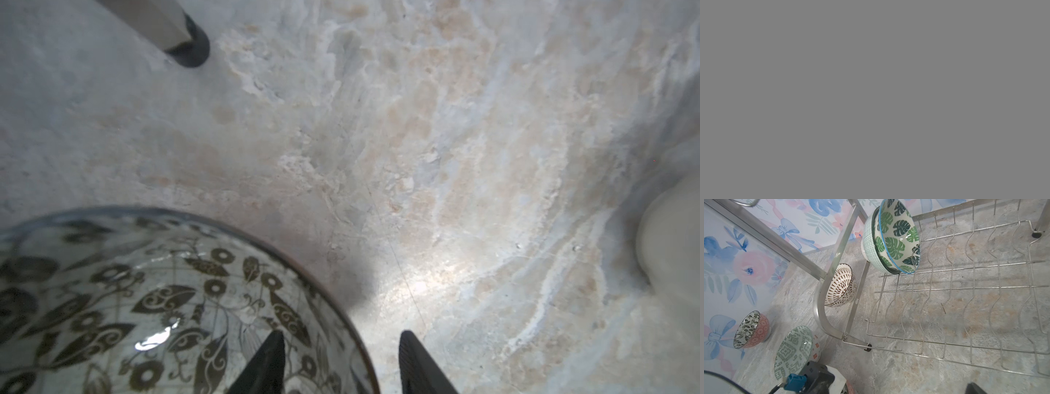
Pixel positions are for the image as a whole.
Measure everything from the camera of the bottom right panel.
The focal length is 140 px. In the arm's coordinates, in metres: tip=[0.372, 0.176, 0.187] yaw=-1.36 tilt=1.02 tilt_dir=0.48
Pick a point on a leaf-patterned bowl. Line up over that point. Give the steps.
Leaf-patterned bowl: at (898, 237)
Where the gripper would land: (938, 390)
Gap right in the image ≈ -0.032 m
Gap up in the image ≈ 0.268 m
Image right, in the arm's axes = (cos(yaw), sin(yaw)) = (cos(-1.36), sin(-1.36)) = (0.209, -0.978)
Image up, in the arm's axes = (-sin(yaw), cos(yaw)) = (0.978, 0.209)
Move = gap right × image right + gap up × image up = -0.032 × (0.209, -0.978) + 0.268 × (0.978, 0.209) = (0.255, 0.087) m
Target = tip + move = (0.372, 0.176) + (0.255, 0.087) = (0.627, 0.263) m
Length of the move = √(0.255² + 0.087²) = 0.269 m
Lined up before the move (within 0.02 m)? 0.269 ≥ 0.02, so no
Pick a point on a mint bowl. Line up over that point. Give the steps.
Mint bowl: at (868, 237)
Where the gripper would land: (938, 390)
Gap right in the image ≈ -0.060 m
Gap up in the image ≈ 0.207 m
Image right, in the arm's axes = (cos(yaw), sin(yaw)) = (cos(-1.36), sin(-1.36)) = (0.209, -0.978)
Image up, in the arm's axes = (-sin(yaw), cos(yaw)) = (0.978, 0.209)
Move = gap right × image right + gap up × image up = -0.060 × (0.209, -0.978) + 0.207 × (0.978, 0.209) = (0.190, 0.102) m
Target = tip + move = (0.372, 0.176) + (0.190, 0.102) = (0.562, 0.278) m
Length of the move = √(0.190² + 0.102²) = 0.216 m
Lined up before the move (within 0.02 m)? 0.216 ≥ 0.02, so no
